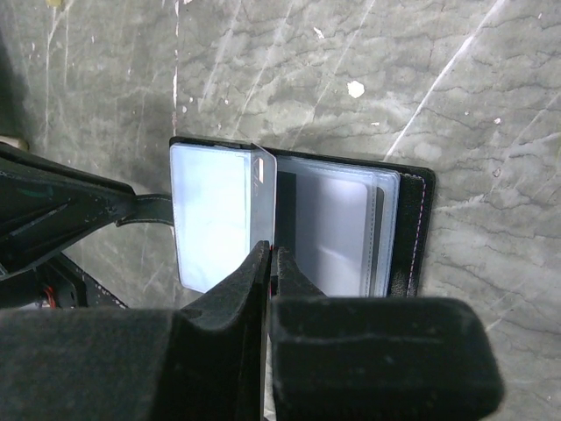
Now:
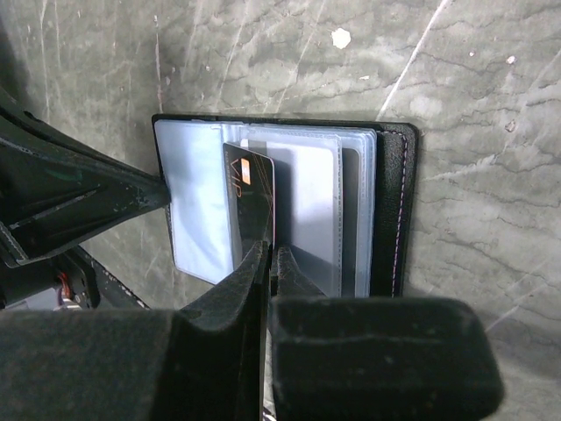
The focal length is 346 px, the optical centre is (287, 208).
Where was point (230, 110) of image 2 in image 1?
[247, 141]
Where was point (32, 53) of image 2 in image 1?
[34, 69]
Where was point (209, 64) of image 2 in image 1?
[228, 98]
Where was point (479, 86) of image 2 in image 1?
[472, 139]
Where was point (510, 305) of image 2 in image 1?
[495, 318]
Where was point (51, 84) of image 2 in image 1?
[53, 101]
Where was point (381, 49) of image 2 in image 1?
[391, 102]
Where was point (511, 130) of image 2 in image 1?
[497, 175]
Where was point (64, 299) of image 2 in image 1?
hidden
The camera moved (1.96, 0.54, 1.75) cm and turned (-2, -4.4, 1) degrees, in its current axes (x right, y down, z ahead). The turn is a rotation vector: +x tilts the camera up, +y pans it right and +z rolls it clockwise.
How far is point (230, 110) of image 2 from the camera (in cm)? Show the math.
Same point in image 1: (247, 141)
Lens distortion: small
Corrected for the turn = (247, 141) rotated by (2, 4.4, -1) degrees = (272, 129)
Parallax in x = 272 - 230 = 42 px
Pixels from centre = 272 - 287 = -15 px
Depth = (focal length * move right - pixels from centre * move ahead) / parallax = (346 * 1.96 - (-15) * 1.75) / 42 = (678.16 - (-26.25)) / 42 = 704.41 / 42 = 16.8 cm
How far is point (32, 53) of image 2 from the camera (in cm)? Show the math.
Same point in image 1: (34, 69)
Lens distortion: small
Corrected for the turn = (34, 69) rotated by (2, 4.4, -1) degrees = (67, 66)
Parallax in x = 67 - 32 = 35 px
Pixels from centre = 67 - 287 = -220 px
Depth = (focal length * move right - pixels from centre * move ahead) / parallax = (346 * 1.96 - (-220) * 1.75) / 35 = (678.16 - (-385)) / 35 = 1063.16 / 35 = 30.4 cm
